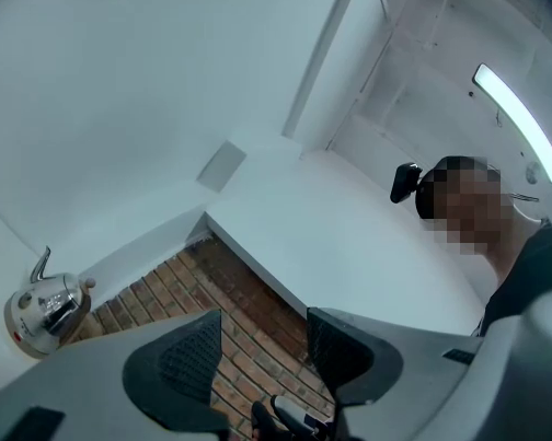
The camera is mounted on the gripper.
what depth is pixel (306, 188) at
In centimeters, please. Use a full sentence. Seen from the camera, pixel (306, 188) lies at a depth of 106.8 centimeters.
Checking: how far is pixel (406, 323) from my camera right now, in centimeters? Use a full sentence. The depth of pixel (406, 323) is 64.0 centimeters.
Work out how far pixel (328, 197) is from the camera's viewpoint. In centimeters, please. Use a full sentence. The distance from the camera to pixel (328, 197) comes out to 109.4 centimeters.
Can you tell if pixel (122, 177) is more than 20 centimeters away from the camera? Return a boolean. true
How far does pixel (185, 152) lie from the point of view of this shot, in centimeters? Use a full sentence. The depth of pixel (185, 152) is 57.7 centimeters.
Depth to pixel (251, 311), please. In centimeters, please. Use a full sentence. The camera sees pixel (251, 311) at a depth of 60.7 centimeters.
depth from camera for pixel (312, 125)
In centimeters, please. Use a full sentence. The estimated depth of pixel (312, 125) from the camera is 115.4 centimeters.
Find the real distance, not the image one, between pixel (251, 311) and pixel (122, 177). In centimeters, please. Use a full sentence. The distance from pixel (251, 311) to pixel (122, 177) is 68.8 centimeters.
